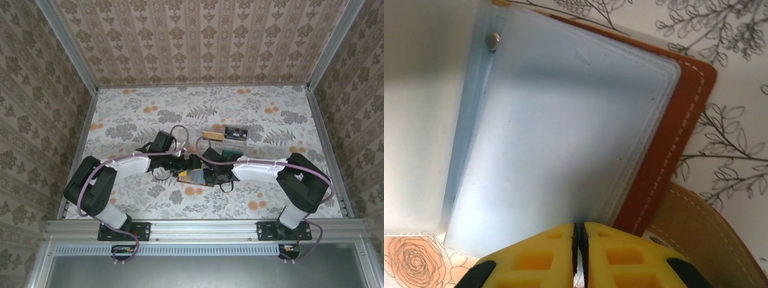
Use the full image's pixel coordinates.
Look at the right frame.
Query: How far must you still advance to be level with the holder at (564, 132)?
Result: Roughly 0.3 in ahead of the tips.
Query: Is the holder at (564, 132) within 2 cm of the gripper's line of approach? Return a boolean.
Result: false
